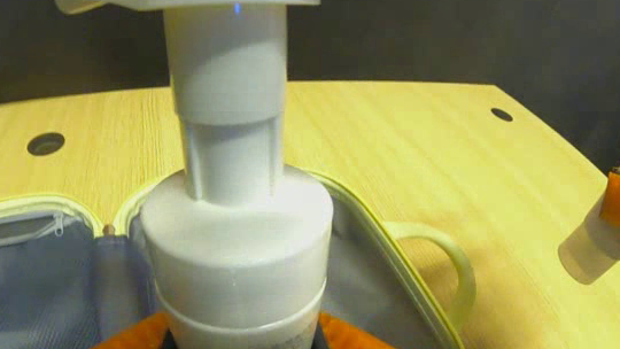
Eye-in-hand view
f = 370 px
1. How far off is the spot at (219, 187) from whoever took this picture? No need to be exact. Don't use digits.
Eight centimetres.
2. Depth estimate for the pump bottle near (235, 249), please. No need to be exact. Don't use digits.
Eight centimetres.
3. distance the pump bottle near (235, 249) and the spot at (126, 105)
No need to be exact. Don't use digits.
Fifty-three centimetres.
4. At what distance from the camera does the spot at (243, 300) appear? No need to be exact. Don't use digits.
Eight centimetres.
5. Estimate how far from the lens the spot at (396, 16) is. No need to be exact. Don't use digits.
Sixty centimetres.
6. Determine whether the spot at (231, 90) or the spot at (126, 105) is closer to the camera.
The spot at (231, 90).
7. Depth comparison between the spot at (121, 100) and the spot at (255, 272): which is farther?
The spot at (121, 100).
